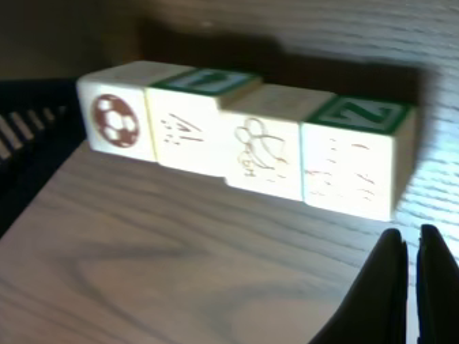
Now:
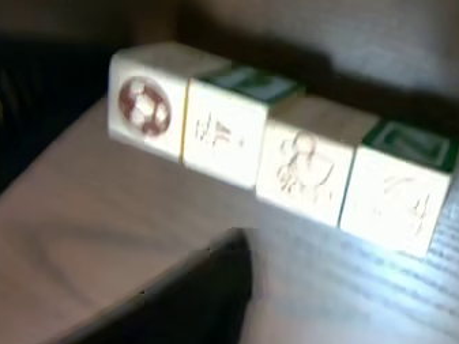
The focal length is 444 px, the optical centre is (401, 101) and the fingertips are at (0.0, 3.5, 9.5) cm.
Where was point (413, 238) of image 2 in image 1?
[372, 201]
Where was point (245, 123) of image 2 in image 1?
[201, 118]
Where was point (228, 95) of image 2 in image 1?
[181, 96]
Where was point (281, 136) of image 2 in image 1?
[233, 125]
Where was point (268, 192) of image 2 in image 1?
[236, 180]
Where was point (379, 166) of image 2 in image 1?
[325, 137]
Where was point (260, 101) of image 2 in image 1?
[210, 95]
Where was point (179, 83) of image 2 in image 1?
[136, 93]
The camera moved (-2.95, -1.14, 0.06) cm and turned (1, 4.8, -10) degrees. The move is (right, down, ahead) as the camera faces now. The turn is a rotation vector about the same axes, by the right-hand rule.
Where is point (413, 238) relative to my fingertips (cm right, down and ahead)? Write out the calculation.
Match in image 1: (372, 201)
Lens distortion: small
Corrected for the turn = (372, 201) rotated by (-1, -4.8, 10) degrees = (316, 200)
Shift in x = 316 - 413 = -97 px
Pixels from centre = 316 - 401 = -85 px
Depth = (focal length · move right - pixels from centre · move ahead) / shift = (444 · (-2.95) - (-85) · 0.06) / (-97) = (-1309.8 - (-5.1)) / (-97) = -1304.7 / (-97) = 13.5 cm
Right of the camera = (x - centre x) · depth / focal length = (413 - 401) · 13.5 / 444 = 0.4 cm
Down from the camera = (y - centre y) · depth / focal length = (238 - 101) · 13.5 / 444 = 4.2 cm
From the fingertips = (right, down, depth) - fingertips = (0.4, 4.2, 13.5) - (0.0, 3.5, 9.5) = (0.4, 0.7, 4.0) cm
Between the fingers? no
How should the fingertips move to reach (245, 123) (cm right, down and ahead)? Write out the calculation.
Match in image 1: (201, 118)
Lens distortion: small
Corrected for the turn = (201, 118) rotated by (-1, -4.8, 10) degrees = (154, 87)
Shift in x = 154 - 245 = -91 px
Pixels from centre = 154 - 401 = -247 px
Depth = (focal length · move right - pixels from centre · move ahead) / shift = (444 · (-2.95) - (-247) · 0.06) / (-91) = (-1309.8 - (-14.82)) / (-91) = -1294.98 / (-91) = 14.2 cm
Right of the camera = (x - centre x) · depth / focal length = (245 - 401) · 14.2 / 444 = -5.0 cm
Down from the camera = (y - centre y) · depth / focal length = (123 - 101) · 14.2 / 444 = 0.7 cm
From the fingertips = (right, down, depth) - fingertips = (-5.0, 0.7, 14.2) - (0.0, 3.5, 9.5) = (-5.0, -2.8, 4.7) cm
Between the fingers? no
